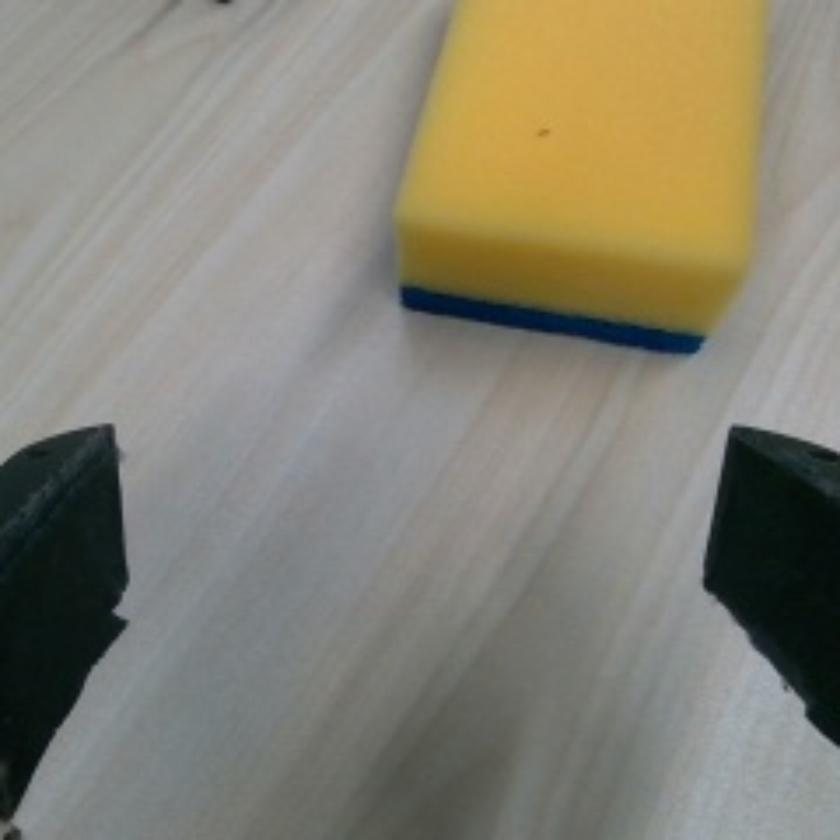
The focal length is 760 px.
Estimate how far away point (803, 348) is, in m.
0.170
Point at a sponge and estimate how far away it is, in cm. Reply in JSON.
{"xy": [579, 197], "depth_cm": 15.1}
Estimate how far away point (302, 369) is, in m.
0.181
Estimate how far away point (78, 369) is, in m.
0.188
